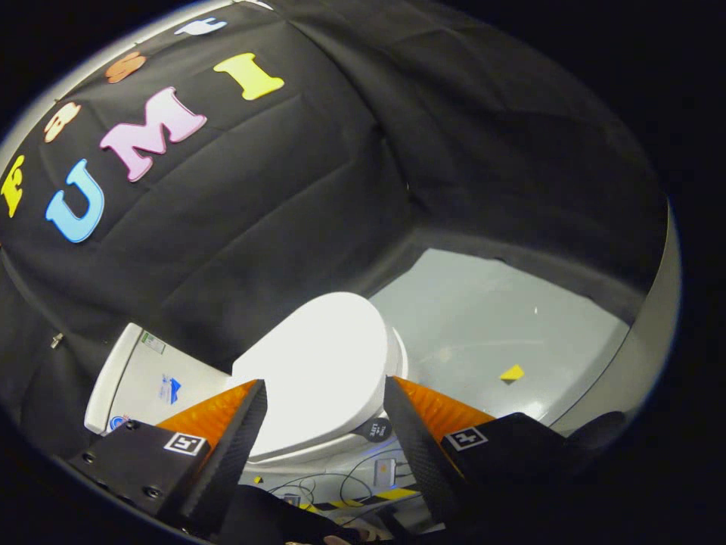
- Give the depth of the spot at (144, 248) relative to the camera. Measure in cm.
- approx. 62.1cm
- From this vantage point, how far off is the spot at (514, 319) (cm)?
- approx. 60.7cm
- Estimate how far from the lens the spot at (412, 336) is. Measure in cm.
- approx. 75.2cm
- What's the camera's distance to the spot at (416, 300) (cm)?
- approx. 85.8cm
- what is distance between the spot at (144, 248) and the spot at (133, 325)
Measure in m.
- approx. 0.420m
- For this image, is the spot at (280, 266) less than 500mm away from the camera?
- no
